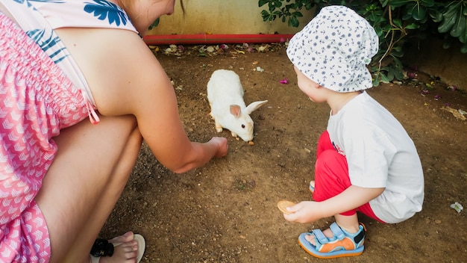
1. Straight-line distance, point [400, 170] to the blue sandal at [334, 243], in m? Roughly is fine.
Around 0.3 meters
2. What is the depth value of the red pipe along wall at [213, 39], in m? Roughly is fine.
Around 2.5 meters
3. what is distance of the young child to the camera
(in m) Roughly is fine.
Around 1.2 meters
